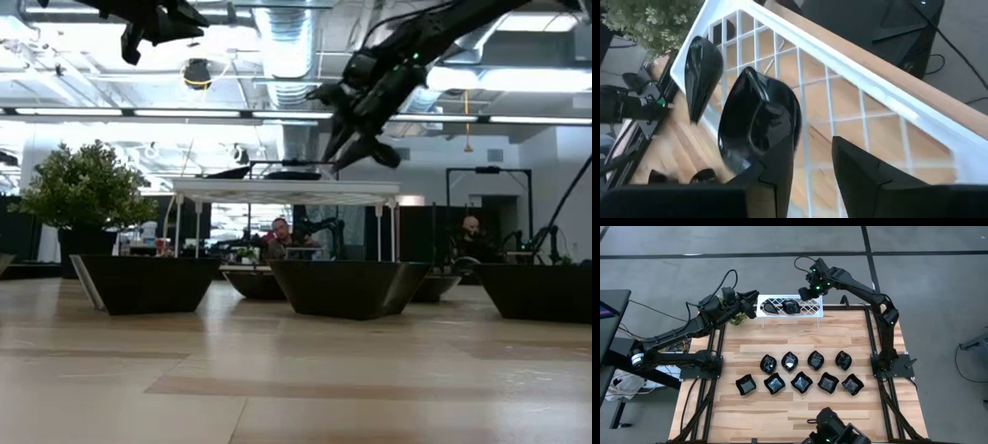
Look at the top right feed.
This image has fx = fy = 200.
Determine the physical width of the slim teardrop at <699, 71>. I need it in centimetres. 3.7 centimetres
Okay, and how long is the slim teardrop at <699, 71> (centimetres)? 9.0 centimetres
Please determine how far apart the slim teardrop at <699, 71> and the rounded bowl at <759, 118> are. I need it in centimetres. 9.2 centimetres
